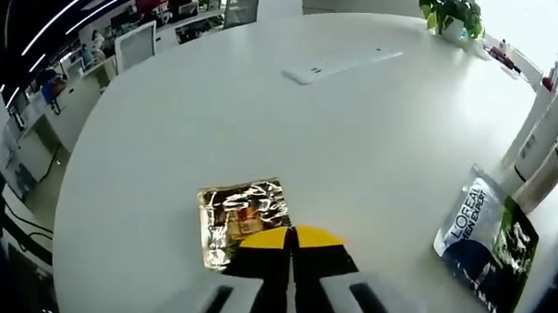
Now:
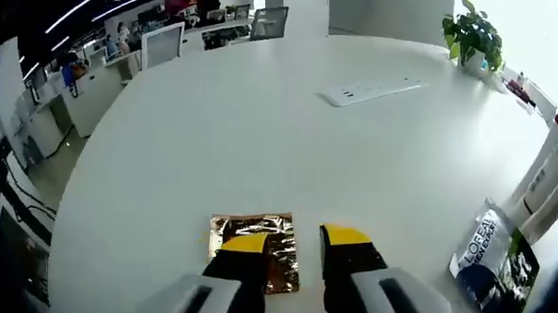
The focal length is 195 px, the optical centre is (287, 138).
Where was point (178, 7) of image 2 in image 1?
[150, 6]
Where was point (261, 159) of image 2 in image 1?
[227, 143]
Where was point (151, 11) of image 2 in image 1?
[123, 14]
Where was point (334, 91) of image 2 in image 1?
[301, 69]
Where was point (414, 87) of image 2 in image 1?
[387, 57]
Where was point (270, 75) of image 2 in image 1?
[238, 60]
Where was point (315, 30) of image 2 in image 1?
[289, 11]
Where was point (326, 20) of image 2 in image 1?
[299, 1]
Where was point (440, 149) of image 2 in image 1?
[416, 116]
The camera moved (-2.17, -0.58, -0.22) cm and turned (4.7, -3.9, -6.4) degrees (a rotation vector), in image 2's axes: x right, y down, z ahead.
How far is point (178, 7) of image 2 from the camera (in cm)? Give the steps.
Same point in image 1: (150, 6)
Lens distortion: too large to triangulate
Estimated depth ≈ 308.8 cm
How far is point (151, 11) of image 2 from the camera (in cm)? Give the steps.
Same point in image 1: (123, 14)
Lens distortion: too large to triangulate
Estimated depth ≈ 294.0 cm
